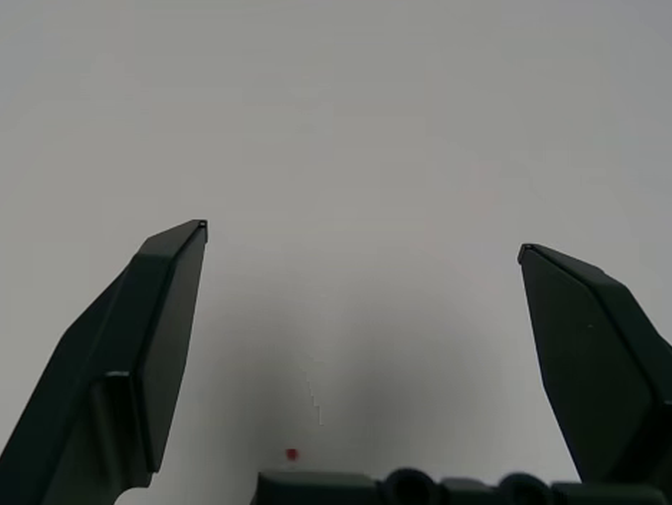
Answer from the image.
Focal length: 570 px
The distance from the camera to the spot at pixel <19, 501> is 0.06 metres.
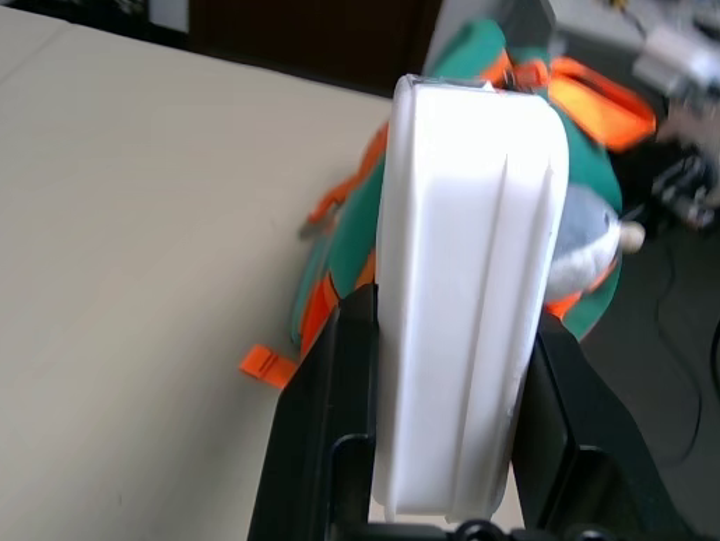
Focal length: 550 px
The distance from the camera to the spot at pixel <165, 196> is 0.55 metres.
